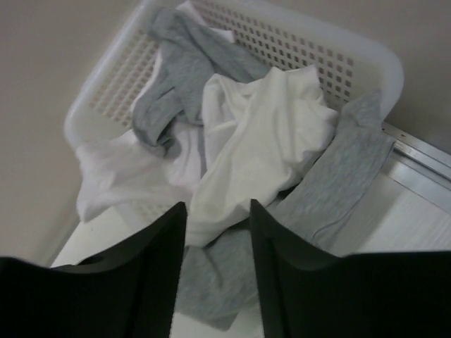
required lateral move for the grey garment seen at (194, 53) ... Left
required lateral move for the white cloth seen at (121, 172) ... Left
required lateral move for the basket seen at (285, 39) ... Right
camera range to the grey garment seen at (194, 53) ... 372mm
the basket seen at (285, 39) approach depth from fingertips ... 205mm
